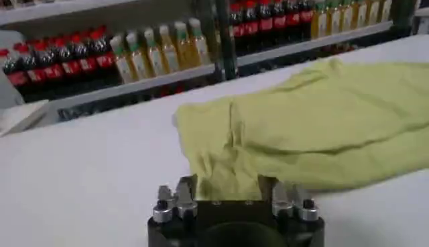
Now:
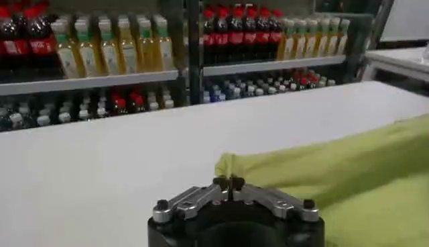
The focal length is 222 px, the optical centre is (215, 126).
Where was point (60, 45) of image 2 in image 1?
[117, 57]
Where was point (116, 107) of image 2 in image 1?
hidden
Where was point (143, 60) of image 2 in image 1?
[183, 59]
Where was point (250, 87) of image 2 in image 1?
hidden
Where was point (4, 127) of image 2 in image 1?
hidden
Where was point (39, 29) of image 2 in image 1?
[102, 46]
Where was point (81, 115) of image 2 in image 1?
hidden
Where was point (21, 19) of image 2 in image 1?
[89, 42]
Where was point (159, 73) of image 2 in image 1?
[197, 68]
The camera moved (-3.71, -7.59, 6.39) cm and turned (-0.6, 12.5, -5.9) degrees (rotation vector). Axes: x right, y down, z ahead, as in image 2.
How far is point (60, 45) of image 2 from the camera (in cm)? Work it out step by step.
Same point in image 1: (117, 57)
Lens distortion: small
Corrected for the turn = (117, 57) rotated by (0.6, -12.5, 5.9) degrees = (61, 31)
Shift in y = 31 - 45 = -14 px
Pixels from centre = 31 - 126 = -95 px
Depth = (focal length * move down - pixels from centre * move ahead) / shift = (222 * (-7.59) - (-95) * 6.39) / (-14) = (-1684.98 - (-607.05)) / (-14) = -1077.93 / (-14) = 77.0 cm
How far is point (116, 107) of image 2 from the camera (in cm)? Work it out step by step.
Same point in image 1: hidden, so can't triangulate
Depth by eye ≈ 94.4 cm
